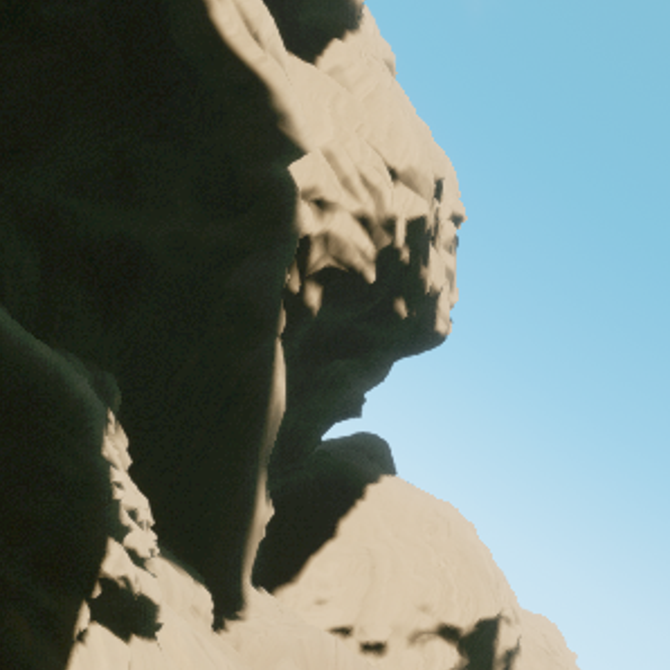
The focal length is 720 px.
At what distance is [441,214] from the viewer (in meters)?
57.3

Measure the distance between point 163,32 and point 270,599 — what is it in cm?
2493

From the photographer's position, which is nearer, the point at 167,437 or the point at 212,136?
the point at 212,136

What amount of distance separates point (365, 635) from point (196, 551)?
40.7 ft

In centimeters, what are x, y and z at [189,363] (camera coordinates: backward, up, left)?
(-2943, -84, 541)

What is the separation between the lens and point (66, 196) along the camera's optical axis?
2320cm

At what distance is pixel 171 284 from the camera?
2790cm

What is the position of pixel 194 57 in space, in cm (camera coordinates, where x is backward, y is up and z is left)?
(-2356, 925, 458)

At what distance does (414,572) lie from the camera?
136 feet

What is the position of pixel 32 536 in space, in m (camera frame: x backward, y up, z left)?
(-16.71, -3.94, 6.06)

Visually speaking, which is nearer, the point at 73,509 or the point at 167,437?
the point at 73,509

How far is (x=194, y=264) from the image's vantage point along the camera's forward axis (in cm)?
2768

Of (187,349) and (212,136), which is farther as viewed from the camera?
(187,349)

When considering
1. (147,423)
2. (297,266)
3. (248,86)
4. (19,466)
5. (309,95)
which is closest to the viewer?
(19,466)

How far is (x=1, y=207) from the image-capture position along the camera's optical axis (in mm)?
20176

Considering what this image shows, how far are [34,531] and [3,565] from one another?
871 millimetres

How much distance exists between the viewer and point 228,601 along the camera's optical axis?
31.7 metres

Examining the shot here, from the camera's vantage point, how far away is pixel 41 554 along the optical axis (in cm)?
1727

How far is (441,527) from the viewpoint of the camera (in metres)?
45.8

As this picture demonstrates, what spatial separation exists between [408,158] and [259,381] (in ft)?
63.7

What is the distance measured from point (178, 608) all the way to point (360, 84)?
3265cm

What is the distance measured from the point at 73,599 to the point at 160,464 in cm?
1207

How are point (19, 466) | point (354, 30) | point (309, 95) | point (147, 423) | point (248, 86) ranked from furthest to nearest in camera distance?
point (354, 30), point (309, 95), point (147, 423), point (248, 86), point (19, 466)
